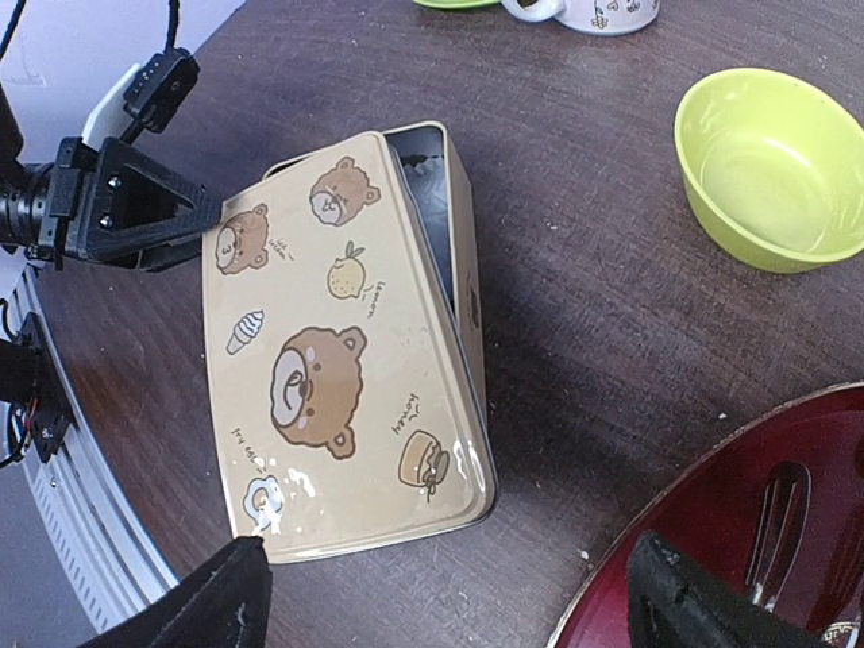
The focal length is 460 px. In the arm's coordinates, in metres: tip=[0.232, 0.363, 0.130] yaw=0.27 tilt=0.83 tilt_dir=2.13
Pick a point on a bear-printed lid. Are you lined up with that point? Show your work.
Bear-printed lid: pixel (353, 446)
Where the gripper would land, going straight down: (522, 525)
Gap right in the picture ≈ -0.053 m
Gap up in the picture ≈ 0.034 m
Picture right, in the arm's axes = (cos(yaw), sin(yaw)) = (cos(0.27), sin(0.27)) = (0.964, 0.267)
Picture up, in the arm's axes = (-sin(yaw), cos(yaw)) = (-0.267, 0.964)
Move = gap right × picture right + gap up × picture up = -0.053 × (0.964, 0.267) + 0.034 × (-0.267, 0.964) = (-0.060, 0.019) m
Goal = tip + move = (0.232, 0.363) + (-0.060, 0.019) = (0.172, 0.382) m
Length of the move = √((-0.060)² + 0.019²) = 0.063 m
Lined up (within 0.02 m)? 0.063 ≥ 0.02, so no
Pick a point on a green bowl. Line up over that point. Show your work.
Green bowl: pixel (770, 147)
Where the gripper would land, going straight down: (522, 525)
Gap right in the picture ≈ 0.162 m
Gap up in the picture ≈ 0.175 m
Picture right, in the arm's axes = (cos(yaw), sin(yaw)) = (cos(0.27), sin(0.27)) = (0.964, 0.267)
Picture up, in the arm's axes = (-sin(yaw), cos(yaw)) = (-0.267, 0.964)
Move = gap right × picture right + gap up × picture up = 0.162 × (0.964, 0.267) + 0.175 × (-0.267, 0.964) = (0.109, 0.212) m
Goal = tip + move = (0.232, 0.363) + (0.109, 0.212) = (0.341, 0.575) m
Length of the move = √(0.109² + 0.212²) = 0.238 m
Already lined up (within 0.02 m)? 0.238 ≥ 0.02, so no
